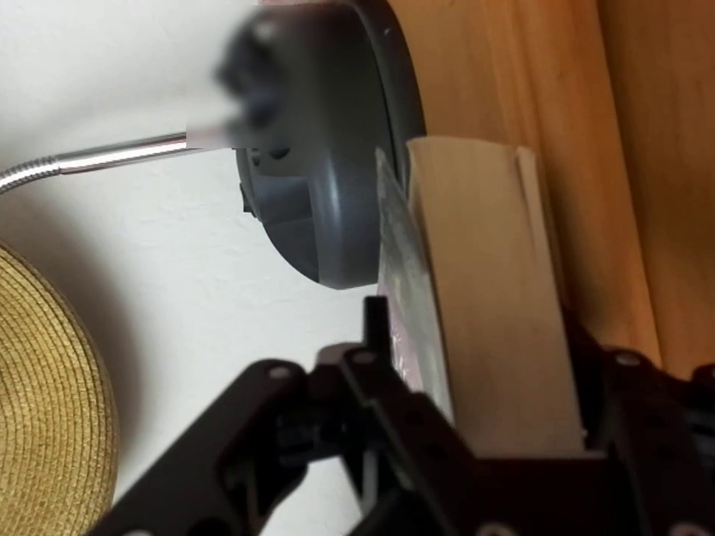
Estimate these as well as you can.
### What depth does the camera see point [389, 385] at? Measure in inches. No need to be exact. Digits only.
4

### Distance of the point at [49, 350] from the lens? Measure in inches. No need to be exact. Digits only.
13

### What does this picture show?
A sideways view of a thick book and a dark grey rounded device on a wooden surface against a white wall, with a bendy metal stem, part of a round golden item and a black gripper also in view.

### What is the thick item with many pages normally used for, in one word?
Reading

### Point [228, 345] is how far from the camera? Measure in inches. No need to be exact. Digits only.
16

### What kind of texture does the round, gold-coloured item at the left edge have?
Woven, in curved rows

